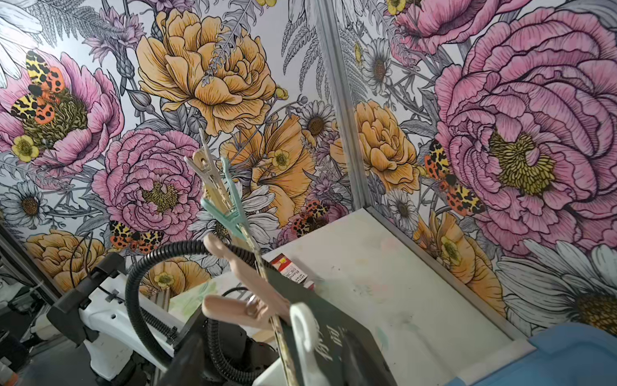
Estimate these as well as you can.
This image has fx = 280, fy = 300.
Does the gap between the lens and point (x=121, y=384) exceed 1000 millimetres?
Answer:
no
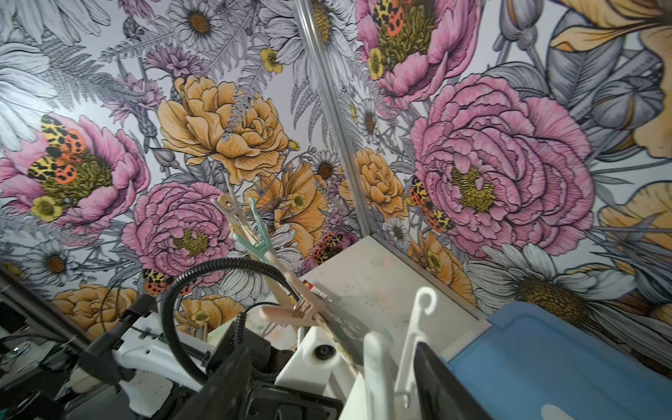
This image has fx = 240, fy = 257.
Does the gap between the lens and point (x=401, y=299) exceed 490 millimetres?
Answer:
yes
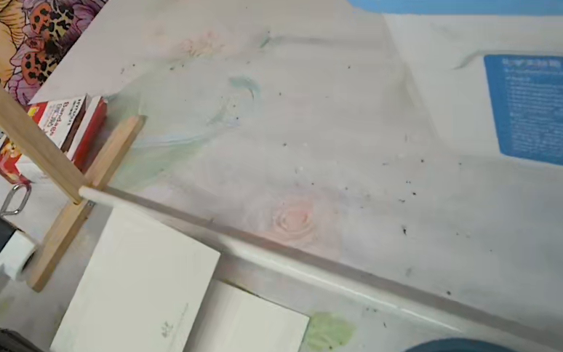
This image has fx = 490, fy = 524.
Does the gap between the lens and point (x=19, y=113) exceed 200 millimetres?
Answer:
yes
